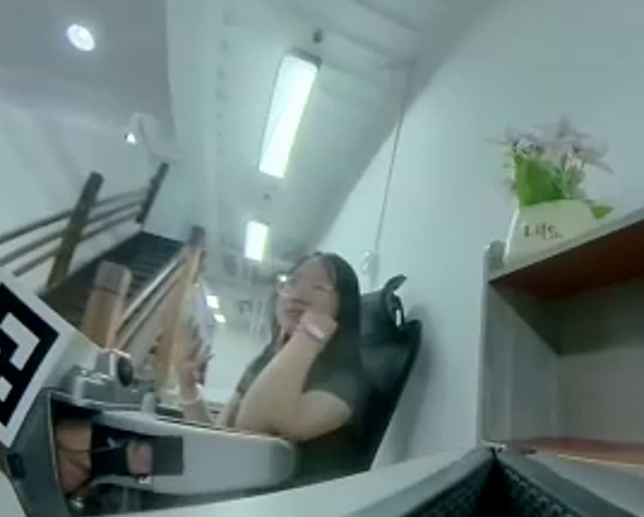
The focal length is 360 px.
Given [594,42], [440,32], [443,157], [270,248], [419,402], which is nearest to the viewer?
[594,42]

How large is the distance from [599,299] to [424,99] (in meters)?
1.384

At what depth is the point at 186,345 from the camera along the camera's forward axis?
0.843 m

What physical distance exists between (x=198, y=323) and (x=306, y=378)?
289 mm

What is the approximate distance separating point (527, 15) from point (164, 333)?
3.876m

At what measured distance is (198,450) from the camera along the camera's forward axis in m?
0.177

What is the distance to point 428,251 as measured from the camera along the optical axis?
99.8cm

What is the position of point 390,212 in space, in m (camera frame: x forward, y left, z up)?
(1.490, -0.269, 0.188)

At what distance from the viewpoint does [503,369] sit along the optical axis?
0.399 metres

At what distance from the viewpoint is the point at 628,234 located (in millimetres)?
240

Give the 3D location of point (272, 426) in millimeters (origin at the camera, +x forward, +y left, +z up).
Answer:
(674, 105, -300)

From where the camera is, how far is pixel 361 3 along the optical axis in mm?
1820

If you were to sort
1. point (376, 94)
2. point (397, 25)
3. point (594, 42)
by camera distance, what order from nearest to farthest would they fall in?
point (594, 42) < point (397, 25) < point (376, 94)

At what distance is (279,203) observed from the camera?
3977 mm

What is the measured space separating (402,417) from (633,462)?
2.459 ft

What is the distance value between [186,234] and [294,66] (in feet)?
10.951

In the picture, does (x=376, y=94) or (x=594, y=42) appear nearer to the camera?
(x=594, y=42)

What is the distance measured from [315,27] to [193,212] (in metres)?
2.822

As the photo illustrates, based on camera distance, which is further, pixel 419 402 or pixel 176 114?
pixel 176 114

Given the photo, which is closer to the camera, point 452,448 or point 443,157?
point 452,448

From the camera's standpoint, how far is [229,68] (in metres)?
2.518

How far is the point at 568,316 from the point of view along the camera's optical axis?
417 millimetres

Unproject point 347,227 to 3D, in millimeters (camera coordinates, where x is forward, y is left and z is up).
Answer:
(2359, -151, 196)
